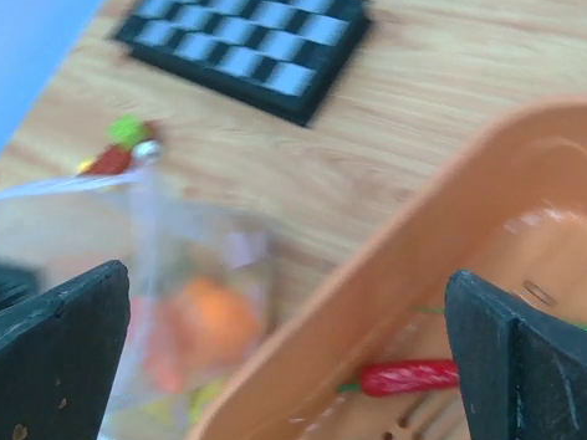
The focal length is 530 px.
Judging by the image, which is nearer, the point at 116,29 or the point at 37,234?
the point at 37,234

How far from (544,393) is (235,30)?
2.026ft

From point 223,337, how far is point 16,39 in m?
0.573

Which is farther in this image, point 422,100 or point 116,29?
point 116,29

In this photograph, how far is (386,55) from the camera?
23.71 inches

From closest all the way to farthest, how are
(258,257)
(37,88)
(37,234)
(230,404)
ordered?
1. (37,234)
2. (230,404)
3. (258,257)
4. (37,88)

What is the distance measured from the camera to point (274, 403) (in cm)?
38.9

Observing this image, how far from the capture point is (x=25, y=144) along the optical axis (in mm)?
732

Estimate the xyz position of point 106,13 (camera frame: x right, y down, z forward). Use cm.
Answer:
(-27.7, -30.8, 79.1)

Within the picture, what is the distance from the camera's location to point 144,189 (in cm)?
26.1

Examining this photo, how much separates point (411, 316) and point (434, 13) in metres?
0.360

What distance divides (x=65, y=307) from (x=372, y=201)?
44.5 cm

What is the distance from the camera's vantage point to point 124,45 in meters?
0.709

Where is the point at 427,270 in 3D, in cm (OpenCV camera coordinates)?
(10.6, 4.0, 42.0)

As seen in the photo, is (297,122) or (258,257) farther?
(297,122)

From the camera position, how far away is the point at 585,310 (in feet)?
1.369

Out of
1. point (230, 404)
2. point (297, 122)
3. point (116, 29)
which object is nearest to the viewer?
point (230, 404)

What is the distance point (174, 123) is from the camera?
0.661 metres

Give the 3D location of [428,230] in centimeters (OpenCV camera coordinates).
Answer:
(9.5, 0.7, 37.4)

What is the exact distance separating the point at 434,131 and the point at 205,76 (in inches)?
11.11

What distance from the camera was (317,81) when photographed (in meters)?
0.571

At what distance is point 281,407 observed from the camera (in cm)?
39.9

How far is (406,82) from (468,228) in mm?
230
